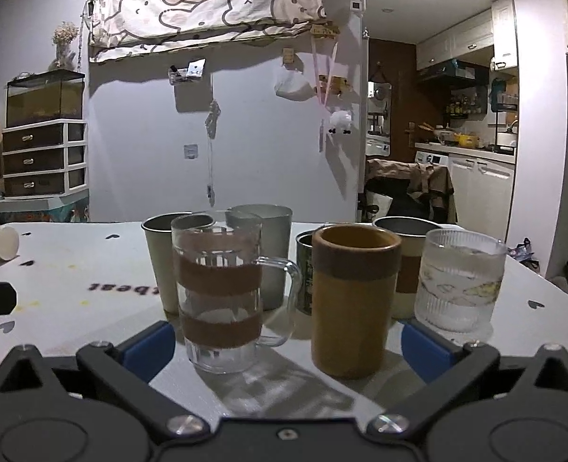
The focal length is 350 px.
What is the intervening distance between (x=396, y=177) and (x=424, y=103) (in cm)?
229.8

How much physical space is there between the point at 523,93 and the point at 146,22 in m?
1.917

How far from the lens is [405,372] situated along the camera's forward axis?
28.1 cm

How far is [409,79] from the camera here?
3143 millimetres

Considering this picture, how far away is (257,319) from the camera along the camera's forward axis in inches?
11.24

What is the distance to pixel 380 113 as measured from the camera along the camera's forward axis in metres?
3.255

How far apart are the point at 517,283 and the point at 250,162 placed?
41.20 inches

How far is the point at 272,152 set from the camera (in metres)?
1.304

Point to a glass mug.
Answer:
(222, 295)

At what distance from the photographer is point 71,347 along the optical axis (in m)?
0.296

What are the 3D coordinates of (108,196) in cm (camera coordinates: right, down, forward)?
(-73.1, -14.6, 132.6)

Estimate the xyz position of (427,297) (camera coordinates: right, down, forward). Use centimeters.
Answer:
(11.3, 5.2, 25.7)

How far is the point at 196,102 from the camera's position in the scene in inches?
49.05

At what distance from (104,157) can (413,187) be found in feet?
4.253

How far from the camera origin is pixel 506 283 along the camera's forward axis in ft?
1.498

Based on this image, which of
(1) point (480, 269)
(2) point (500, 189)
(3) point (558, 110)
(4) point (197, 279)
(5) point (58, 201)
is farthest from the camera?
(2) point (500, 189)

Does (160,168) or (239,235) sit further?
(160,168)

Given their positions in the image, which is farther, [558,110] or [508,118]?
[508,118]

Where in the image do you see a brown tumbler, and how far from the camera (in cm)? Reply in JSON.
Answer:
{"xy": [355, 305], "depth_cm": 25.8}
